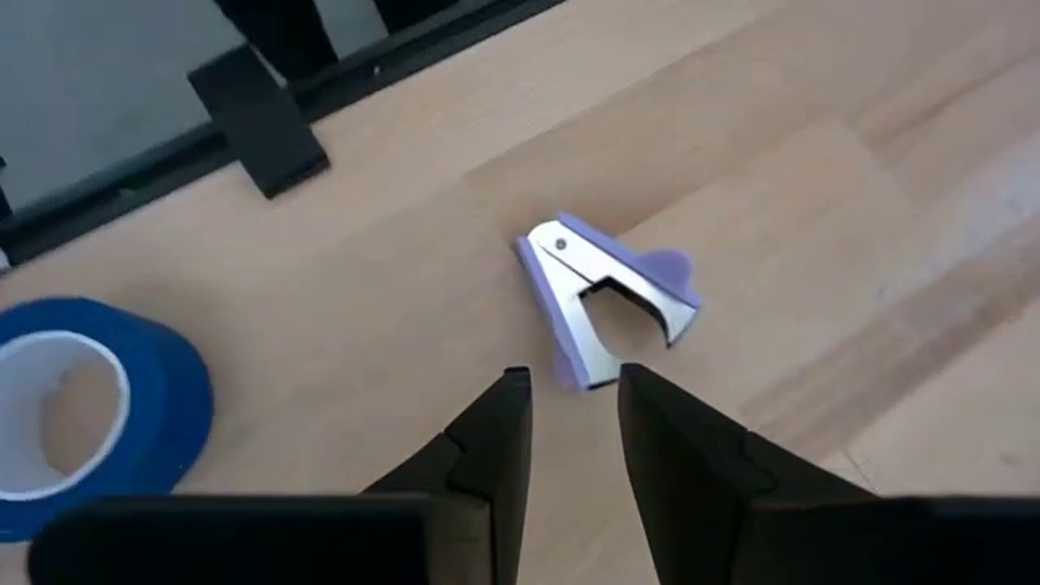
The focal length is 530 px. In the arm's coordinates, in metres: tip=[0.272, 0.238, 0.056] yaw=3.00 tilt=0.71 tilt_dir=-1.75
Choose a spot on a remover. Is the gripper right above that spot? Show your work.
Remover: pixel (569, 298)
Spot straight below the gripper: (550, 418)
Offset right in the picture ≈ 0.005 m
Offset up in the picture ≈ 0.032 m
Picture right, in the arm's axes = (cos(yaw), sin(yaw)) = (cos(3.00), sin(3.00)) = (-0.990, 0.141)
Picture up, in the arm's axes = (-sin(yaw), cos(yaw)) = (-0.141, -0.990)
Move = offset right * picture right + offset up * picture up = 0.005 * (-0.990, 0.141) + 0.032 * (-0.141, -0.990) = (-0.009, -0.031) m
New position = tip + move = (0.272, 0.238) + (-0.009, -0.031) = (0.263, 0.207) m
Length of the move = sqrt((-0.009)^2 + (-0.031)^2) = 0.032 m
Lined up (within 0.02 m)? 0.032 >= 0.02, so no
